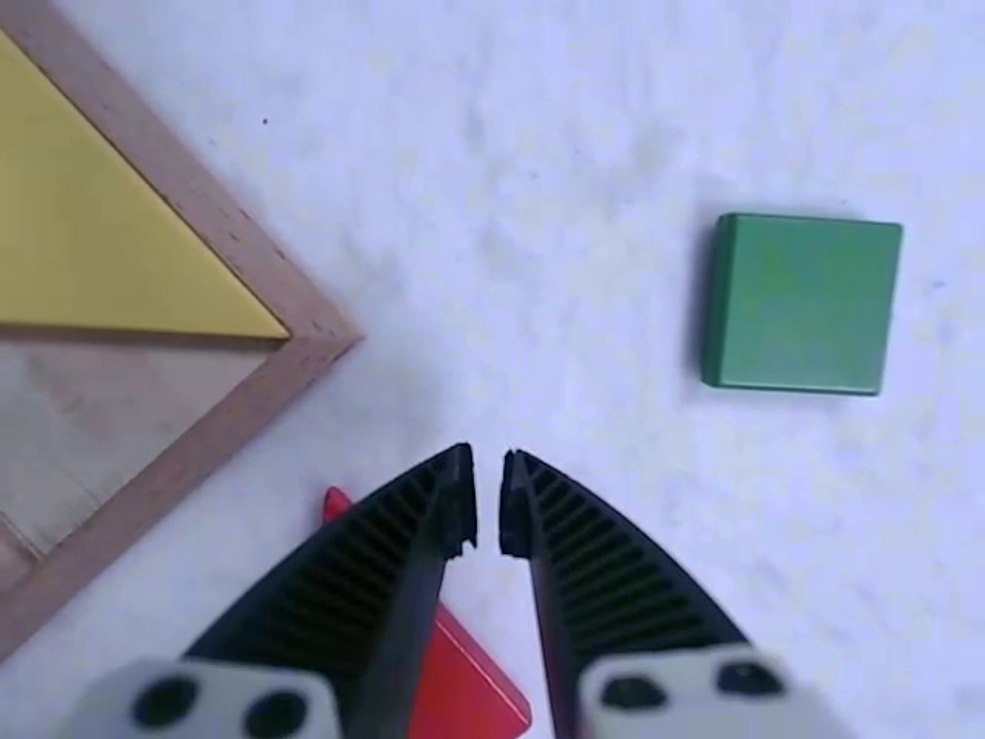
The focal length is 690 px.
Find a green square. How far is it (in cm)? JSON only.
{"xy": [804, 302], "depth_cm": 13.8}
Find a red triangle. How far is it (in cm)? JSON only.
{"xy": [470, 678], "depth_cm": 15.0}
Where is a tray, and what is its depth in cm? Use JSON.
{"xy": [202, 417], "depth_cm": 14.3}
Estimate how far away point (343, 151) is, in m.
0.140
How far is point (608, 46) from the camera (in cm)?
13.9
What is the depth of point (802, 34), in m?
0.140
